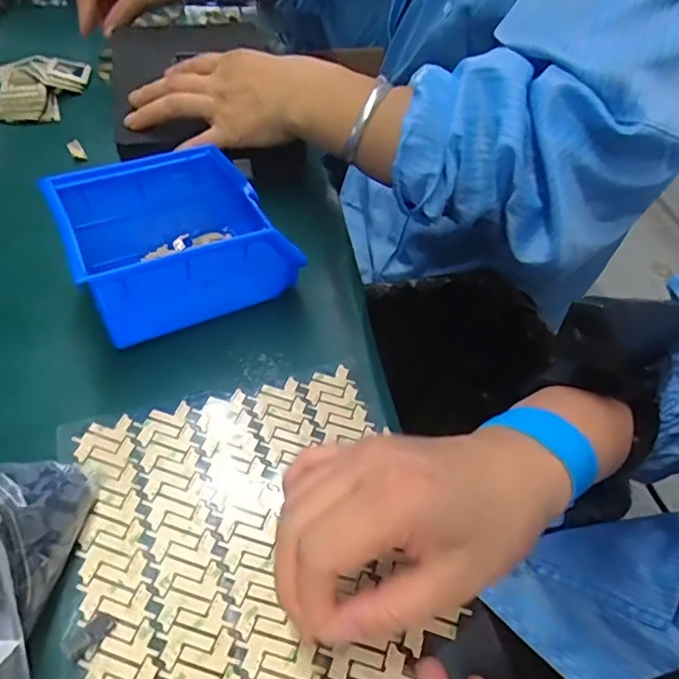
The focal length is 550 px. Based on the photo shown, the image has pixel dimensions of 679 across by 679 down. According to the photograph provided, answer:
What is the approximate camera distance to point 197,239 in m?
0.421

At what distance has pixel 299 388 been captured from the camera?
1.124 feet

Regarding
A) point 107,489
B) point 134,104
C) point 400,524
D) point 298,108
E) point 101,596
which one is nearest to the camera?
point 400,524

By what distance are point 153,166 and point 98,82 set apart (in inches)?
12.42

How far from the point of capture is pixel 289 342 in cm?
37.2

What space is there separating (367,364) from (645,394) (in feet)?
0.524

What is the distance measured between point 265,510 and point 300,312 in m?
0.151

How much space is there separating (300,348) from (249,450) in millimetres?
84

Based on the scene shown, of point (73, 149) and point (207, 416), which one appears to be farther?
point (73, 149)

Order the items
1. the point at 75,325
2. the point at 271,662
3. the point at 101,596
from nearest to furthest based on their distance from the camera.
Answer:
the point at 271,662 → the point at 101,596 → the point at 75,325

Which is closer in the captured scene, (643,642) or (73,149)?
(643,642)

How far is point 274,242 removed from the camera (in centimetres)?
34.4

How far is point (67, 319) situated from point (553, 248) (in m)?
0.326

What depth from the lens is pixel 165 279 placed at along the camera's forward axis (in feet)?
1.063

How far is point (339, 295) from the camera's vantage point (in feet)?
1.317

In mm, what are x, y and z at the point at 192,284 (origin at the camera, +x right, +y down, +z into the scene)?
(-91, -34, 338)

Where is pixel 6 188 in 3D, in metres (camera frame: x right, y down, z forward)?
(-0.282, -0.128, 0.465)

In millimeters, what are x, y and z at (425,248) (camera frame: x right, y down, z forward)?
(99, -106, 635)

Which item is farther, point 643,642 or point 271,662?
point 643,642

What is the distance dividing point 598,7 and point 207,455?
34.6cm

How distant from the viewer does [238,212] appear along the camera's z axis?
429mm

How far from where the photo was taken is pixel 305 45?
1221 millimetres

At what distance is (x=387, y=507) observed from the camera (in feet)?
0.627
